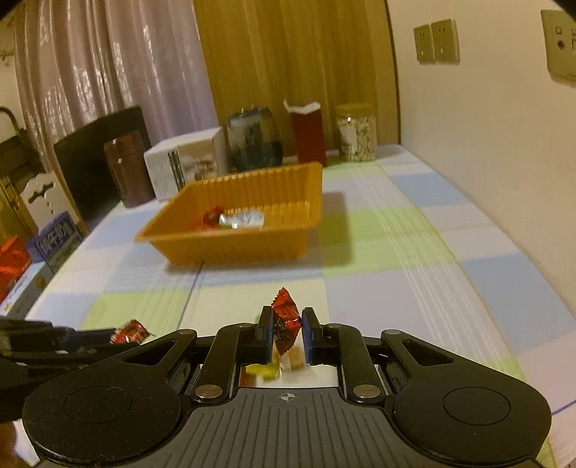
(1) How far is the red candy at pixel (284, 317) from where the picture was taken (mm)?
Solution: 137 millimeters.
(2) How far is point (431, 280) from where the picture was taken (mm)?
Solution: 283 millimeters.
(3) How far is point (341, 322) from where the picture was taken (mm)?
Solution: 263 millimeters.
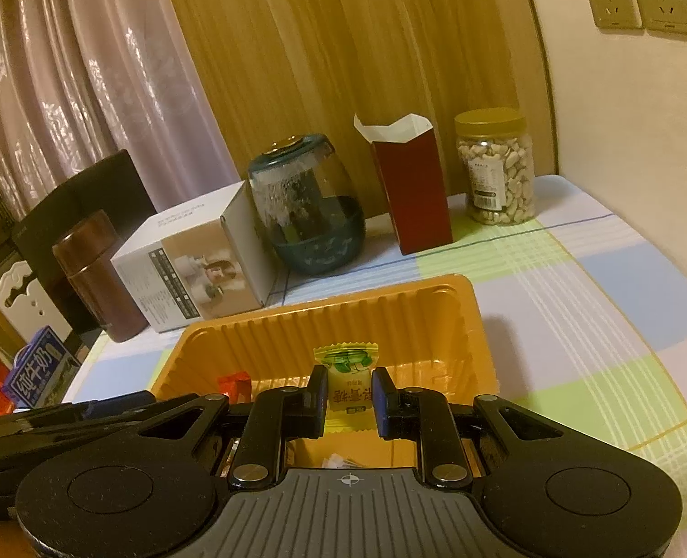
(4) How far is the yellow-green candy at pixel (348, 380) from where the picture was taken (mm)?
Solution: 138 millimeters.
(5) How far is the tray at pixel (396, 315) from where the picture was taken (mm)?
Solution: 263 millimeters.
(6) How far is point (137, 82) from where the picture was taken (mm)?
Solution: 1059 millimeters.
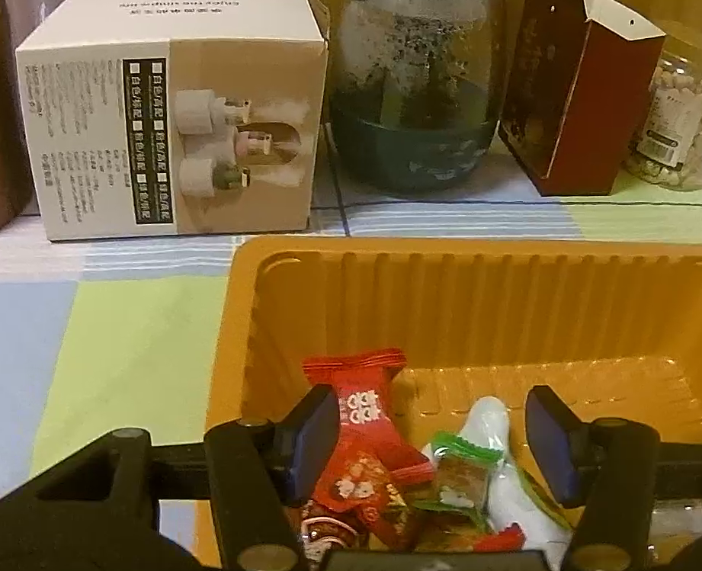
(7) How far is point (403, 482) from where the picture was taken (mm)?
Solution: 224 millimeters.
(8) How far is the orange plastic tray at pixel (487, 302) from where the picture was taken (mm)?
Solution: 278 millimeters.
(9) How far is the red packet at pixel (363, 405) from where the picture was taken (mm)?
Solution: 241 millimeters.
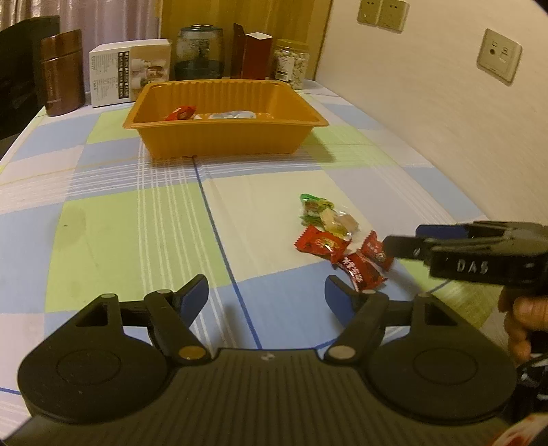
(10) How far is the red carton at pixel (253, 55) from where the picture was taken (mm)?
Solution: 535 millimeters.
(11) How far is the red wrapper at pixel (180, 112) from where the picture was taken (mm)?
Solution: 386 millimeters.
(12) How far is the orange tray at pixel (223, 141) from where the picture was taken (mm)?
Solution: 328 millimeters.
